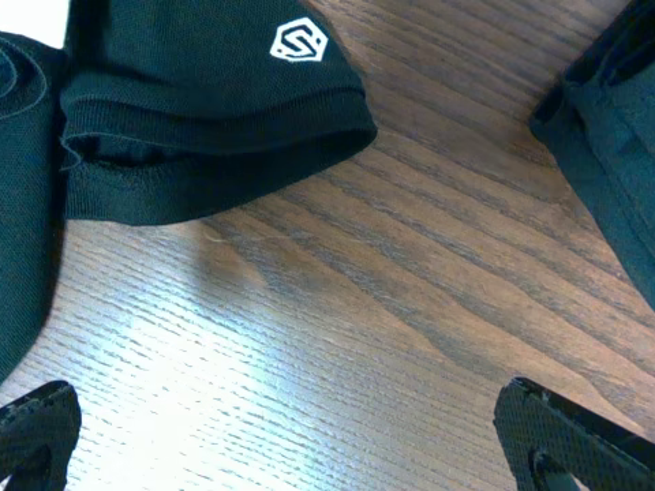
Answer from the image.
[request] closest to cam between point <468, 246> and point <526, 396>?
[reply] Point <526, 396>
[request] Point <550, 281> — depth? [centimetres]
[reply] 17.5 centimeters
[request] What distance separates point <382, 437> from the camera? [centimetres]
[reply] 17.4 centimeters
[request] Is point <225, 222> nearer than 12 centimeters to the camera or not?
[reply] No
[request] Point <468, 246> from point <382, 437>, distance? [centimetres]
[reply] 8.1 centimeters
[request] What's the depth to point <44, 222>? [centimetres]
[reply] 14.4 centimeters
